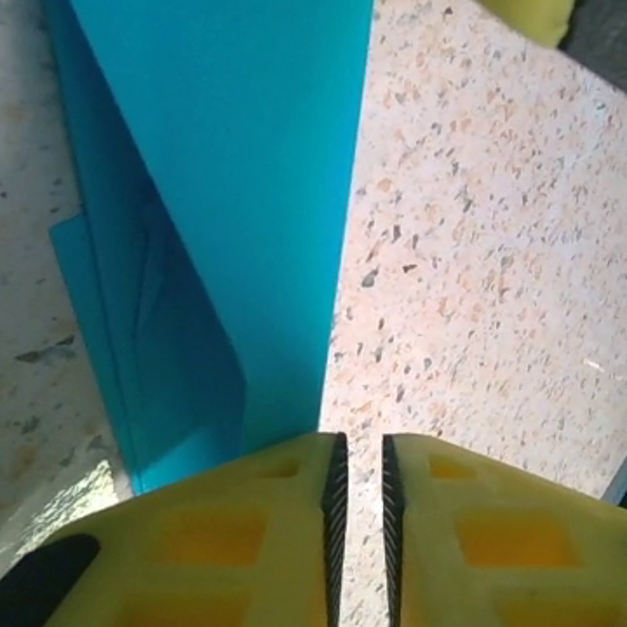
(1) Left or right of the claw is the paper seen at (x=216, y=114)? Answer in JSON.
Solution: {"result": "left"}
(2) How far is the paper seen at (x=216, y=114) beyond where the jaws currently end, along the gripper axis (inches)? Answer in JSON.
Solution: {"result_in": 0.5}
